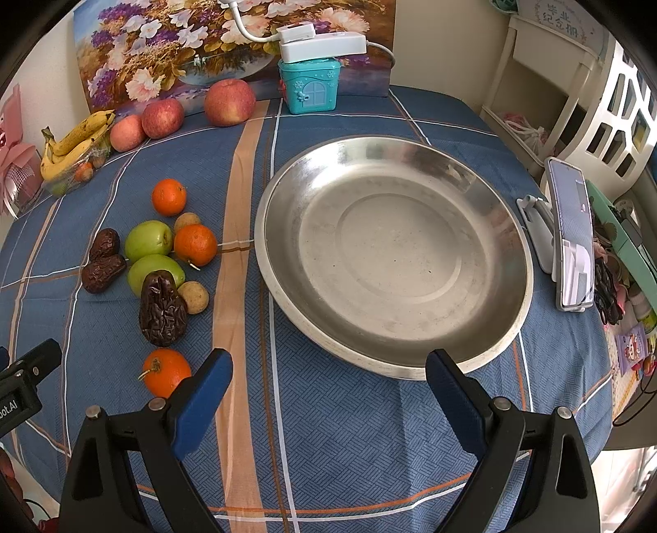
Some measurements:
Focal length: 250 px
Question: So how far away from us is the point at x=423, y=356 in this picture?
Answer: 15.2 centimetres

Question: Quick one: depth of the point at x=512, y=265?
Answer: 17.7 centimetres

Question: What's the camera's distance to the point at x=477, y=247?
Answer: 20.5 centimetres

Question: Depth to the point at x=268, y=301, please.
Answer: 18.0 centimetres

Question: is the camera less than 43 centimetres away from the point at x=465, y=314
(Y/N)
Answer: Y

